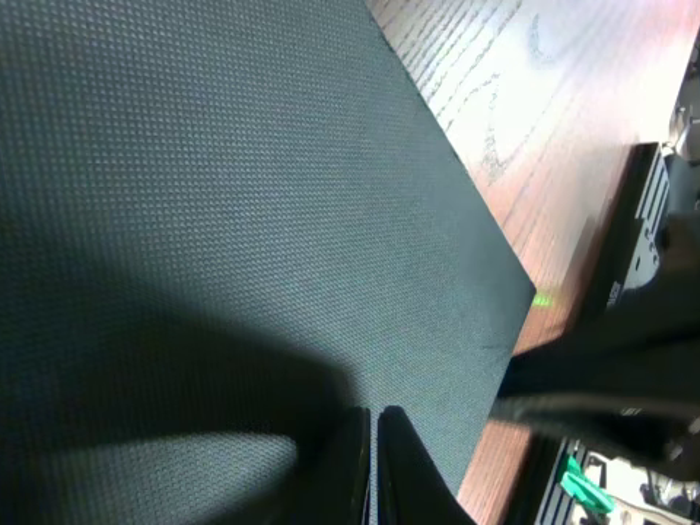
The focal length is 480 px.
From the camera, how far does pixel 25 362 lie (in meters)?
0.067

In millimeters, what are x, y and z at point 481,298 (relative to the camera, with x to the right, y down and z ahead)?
(37, 10, 132)

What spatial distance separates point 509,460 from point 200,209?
30.4 cm

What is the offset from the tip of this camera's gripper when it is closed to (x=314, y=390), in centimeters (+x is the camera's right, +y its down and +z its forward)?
(-1.0, -0.8, 0.2)

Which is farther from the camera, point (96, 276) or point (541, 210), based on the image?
point (541, 210)

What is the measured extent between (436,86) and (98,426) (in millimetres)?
224

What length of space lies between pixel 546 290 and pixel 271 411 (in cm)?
29.5

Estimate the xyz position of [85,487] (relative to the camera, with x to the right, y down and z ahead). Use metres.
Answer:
(-0.041, 0.035, 0.074)

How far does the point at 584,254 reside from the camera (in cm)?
38.4

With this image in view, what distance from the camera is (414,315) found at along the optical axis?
116 millimetres

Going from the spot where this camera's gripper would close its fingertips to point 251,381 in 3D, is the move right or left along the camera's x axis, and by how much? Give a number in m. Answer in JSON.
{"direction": "left", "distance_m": 0.021}

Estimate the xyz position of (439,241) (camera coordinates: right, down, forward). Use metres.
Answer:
(0.023, -0.005, 0.120)

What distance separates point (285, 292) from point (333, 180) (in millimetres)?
25

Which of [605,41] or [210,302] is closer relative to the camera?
[210,302]

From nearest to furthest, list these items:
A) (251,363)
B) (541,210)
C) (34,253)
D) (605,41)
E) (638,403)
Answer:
(34,253) < (251,363) < (638,403) < (541,210) < (605,41)

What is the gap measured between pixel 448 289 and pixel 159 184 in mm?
75

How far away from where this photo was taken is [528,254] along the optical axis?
0.319 m

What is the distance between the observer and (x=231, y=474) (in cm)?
8.8

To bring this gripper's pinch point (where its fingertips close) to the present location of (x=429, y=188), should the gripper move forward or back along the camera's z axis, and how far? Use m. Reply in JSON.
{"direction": "forward", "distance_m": 0.022}

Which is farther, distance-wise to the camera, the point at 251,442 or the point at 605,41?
the point at 605,41

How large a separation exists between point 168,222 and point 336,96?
1.67 inches

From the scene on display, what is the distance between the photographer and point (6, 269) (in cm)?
6.5

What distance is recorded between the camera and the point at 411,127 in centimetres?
11.1

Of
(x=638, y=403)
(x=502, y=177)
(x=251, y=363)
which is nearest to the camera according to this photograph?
(x=251, y=363)

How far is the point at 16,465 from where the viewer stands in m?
0.068

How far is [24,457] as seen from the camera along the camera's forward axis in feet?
0.223

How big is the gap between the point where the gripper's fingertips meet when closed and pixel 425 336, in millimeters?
32
